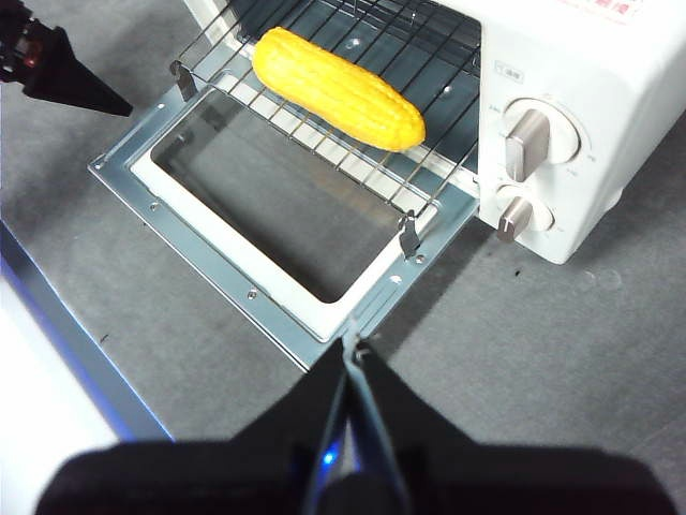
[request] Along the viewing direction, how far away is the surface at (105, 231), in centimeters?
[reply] Somewhere near 44.5 centimeters.
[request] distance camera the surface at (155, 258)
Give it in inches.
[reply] 16.7 inches from the camera.
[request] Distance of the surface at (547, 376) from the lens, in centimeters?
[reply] About 32.0 centimeters from the camera.
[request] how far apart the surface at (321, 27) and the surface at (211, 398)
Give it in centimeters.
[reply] Approximately 33.7 centimeters.
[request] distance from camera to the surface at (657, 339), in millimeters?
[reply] Around 314 millimeters.
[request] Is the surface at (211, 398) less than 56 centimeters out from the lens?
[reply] Yes
